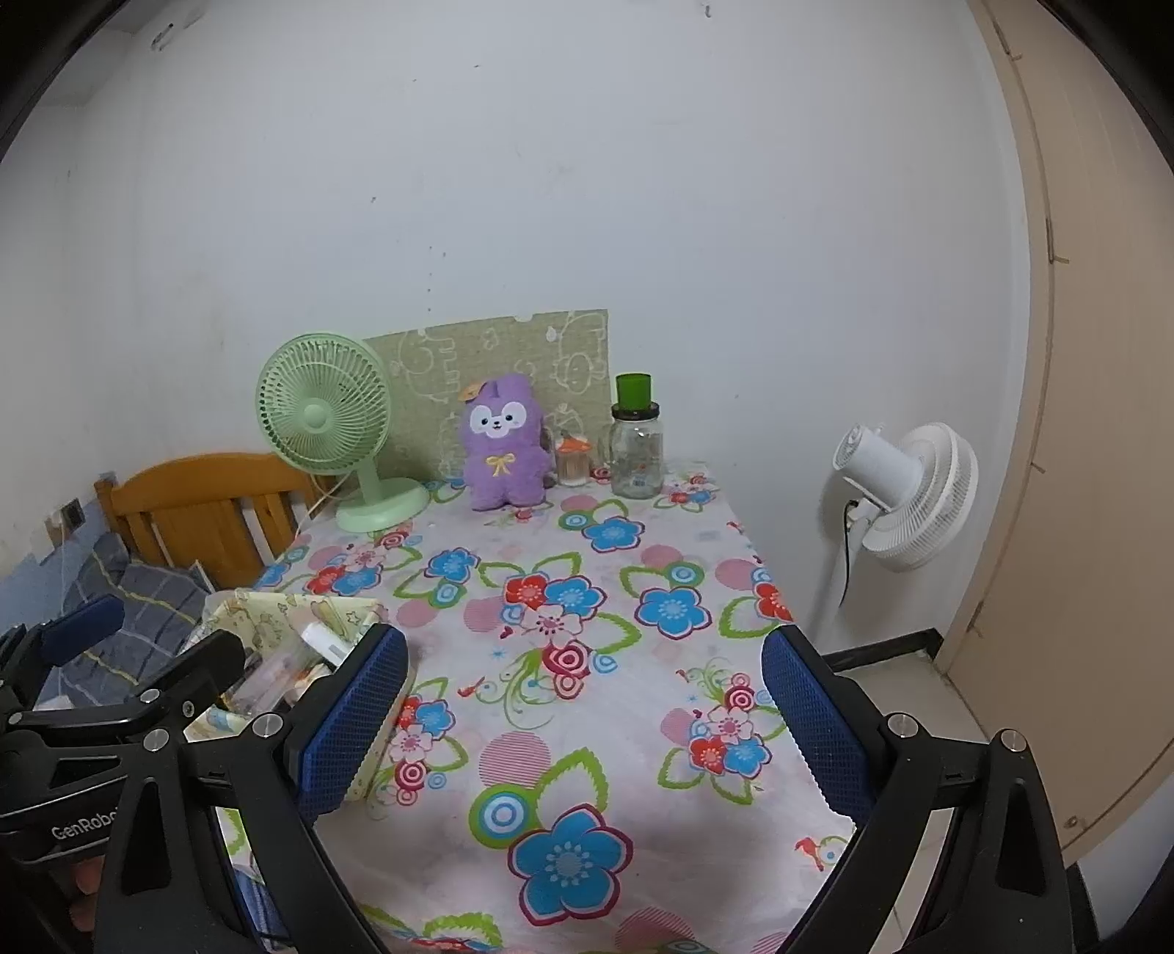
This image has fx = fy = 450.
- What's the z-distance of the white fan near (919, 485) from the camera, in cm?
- 62.9 cm
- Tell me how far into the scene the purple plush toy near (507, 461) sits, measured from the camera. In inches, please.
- 27.0 in
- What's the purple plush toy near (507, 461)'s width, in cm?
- 12.1 cm
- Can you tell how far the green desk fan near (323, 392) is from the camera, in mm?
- 534 mm
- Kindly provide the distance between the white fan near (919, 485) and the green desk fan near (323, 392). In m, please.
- 0.953 m
